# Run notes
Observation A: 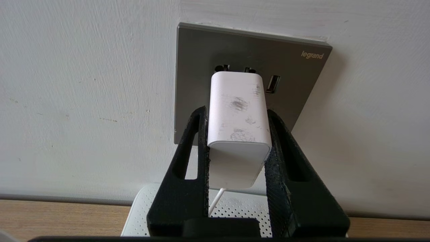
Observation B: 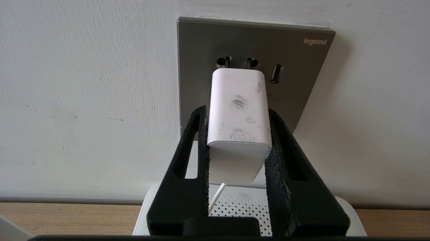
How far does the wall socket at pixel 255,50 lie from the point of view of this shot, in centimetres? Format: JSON {"result_cm": 12.6}
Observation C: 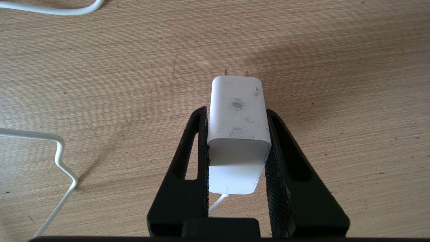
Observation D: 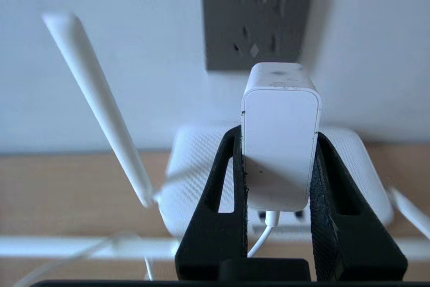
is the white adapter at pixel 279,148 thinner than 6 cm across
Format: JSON {"result": true}
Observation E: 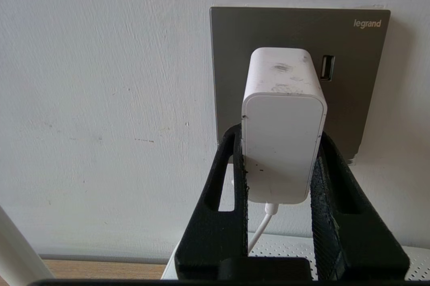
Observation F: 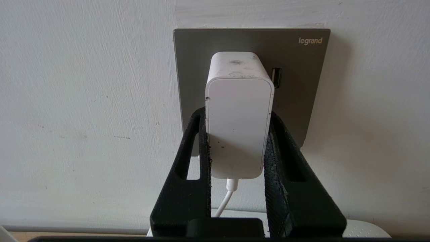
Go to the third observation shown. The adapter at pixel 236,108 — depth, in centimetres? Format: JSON {"result_cm": 11.3}
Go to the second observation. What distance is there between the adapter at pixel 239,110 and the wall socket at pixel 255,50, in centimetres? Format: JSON {"result_cm": 4.2}
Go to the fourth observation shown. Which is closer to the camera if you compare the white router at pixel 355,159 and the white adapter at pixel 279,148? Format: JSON {"result": "white adapter"}
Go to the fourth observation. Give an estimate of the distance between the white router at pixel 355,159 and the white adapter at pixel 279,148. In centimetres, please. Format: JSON {"result_cm": 19.8}
